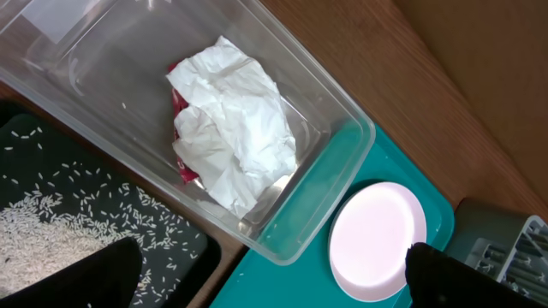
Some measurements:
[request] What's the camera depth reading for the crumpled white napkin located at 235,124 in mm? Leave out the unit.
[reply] 303
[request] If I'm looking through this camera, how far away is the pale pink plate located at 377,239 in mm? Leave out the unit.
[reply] 445
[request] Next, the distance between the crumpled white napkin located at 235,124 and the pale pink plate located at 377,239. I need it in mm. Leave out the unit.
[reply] 302
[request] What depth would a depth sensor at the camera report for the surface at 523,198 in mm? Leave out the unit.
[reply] 590
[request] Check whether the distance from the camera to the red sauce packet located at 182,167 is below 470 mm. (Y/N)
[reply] Y
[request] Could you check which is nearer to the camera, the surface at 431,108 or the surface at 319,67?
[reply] surface at 319,67
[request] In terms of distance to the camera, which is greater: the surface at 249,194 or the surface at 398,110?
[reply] surface at 398,110
